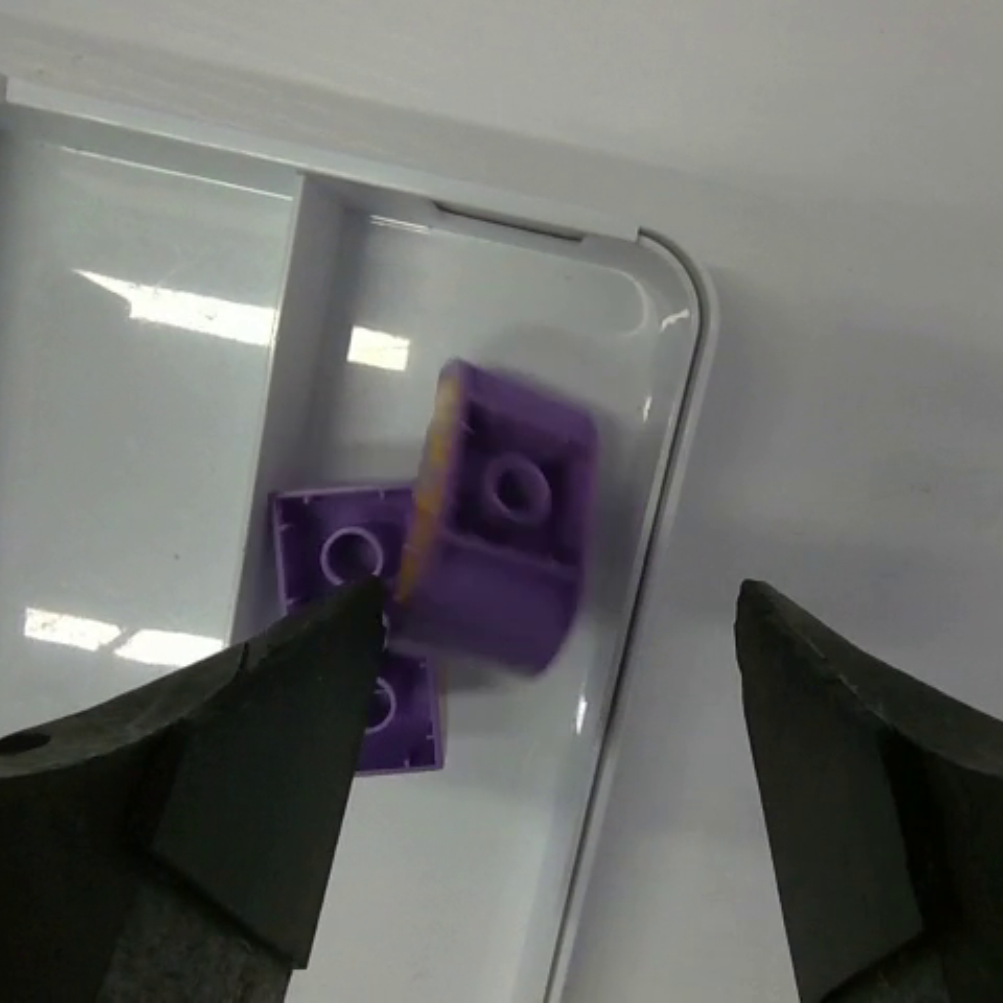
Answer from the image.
If the tray at pixel [172, 329] were picked up and set down at the purple plastic brick at pixel [492, 575], it would have traveled across the image to the right.
Toward the purple plastic brick at pixel [492, 575], the tray at pixel [172, 329] must move in the image in this vertical direction: down.
